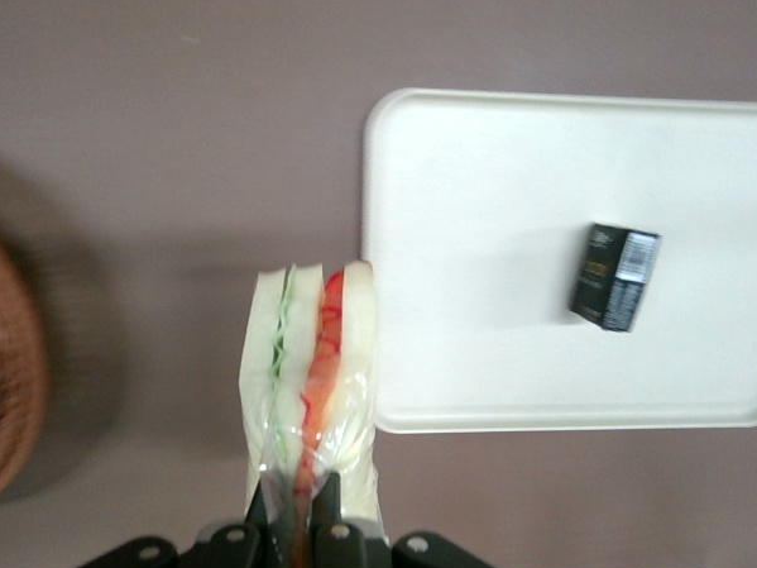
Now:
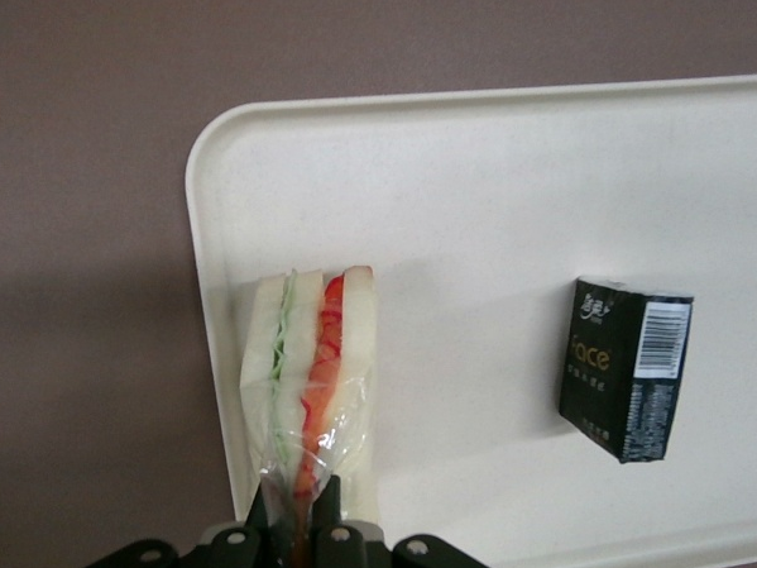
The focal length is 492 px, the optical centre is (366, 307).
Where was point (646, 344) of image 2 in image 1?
[625, 258]
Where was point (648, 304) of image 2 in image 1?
[629, 234]
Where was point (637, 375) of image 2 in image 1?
[617, 276]
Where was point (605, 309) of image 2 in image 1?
[610, 240]
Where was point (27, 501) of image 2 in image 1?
[235, 320]
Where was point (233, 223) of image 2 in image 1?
[384, 161]
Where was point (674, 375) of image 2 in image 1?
[640, 279]
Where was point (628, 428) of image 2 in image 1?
[608, 307]
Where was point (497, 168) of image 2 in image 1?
[551, 145]
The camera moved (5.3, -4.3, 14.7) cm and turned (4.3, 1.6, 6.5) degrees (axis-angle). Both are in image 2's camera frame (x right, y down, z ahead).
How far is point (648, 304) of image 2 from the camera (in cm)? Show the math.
Match in image 1: (629, 234)
Lens distortion: small
With the camera's turn undone = (629, 234) rotated by (-4.3, -1.6, -6.5) degrees = (601, 244)
Parallax in y = 244 - 304 = -60 px
Pixels from centre = 244 - 307 = -63 px
Depth = (focal length * move down - pixels from centre * move ahead) / parallax = (492 * (-4.3) - (-63) * 14.7) / (-60) = (-2115.6 - (-926.1)) / (-60) = -1189.5 / (-60) = 19.8 cm
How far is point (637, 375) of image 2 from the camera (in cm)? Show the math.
Match in image 1: (617, 276)
Lens distortion: small
With the camera's turn undone = (617, 276) rotated by (-4.3, -1.6, -6.5) degrees = (596, 286)
Parallax in y = 286 - 375 = -89 px
Pixels from centre = 286 - 307 = -21 px
Depth = (focal length * move down - pixels from centre * move ahead) / parallax = (492 * (-4.3) - (-21) * 14.7) / (-89) = (-2115.6 - (-308.7)) / (-89) = -1806.9 / (-89) = 20.3 cm
